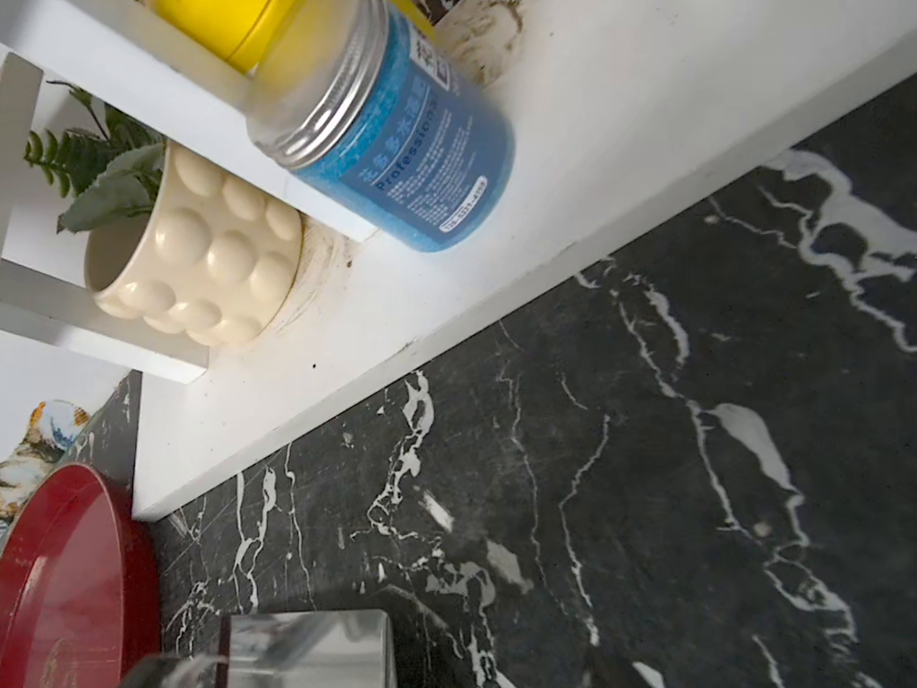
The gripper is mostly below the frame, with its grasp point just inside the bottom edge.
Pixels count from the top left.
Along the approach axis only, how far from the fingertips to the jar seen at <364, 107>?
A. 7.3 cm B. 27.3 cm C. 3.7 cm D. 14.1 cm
D
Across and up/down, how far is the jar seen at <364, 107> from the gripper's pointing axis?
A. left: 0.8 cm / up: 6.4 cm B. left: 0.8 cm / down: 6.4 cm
A
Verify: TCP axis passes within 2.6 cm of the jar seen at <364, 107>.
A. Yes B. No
B
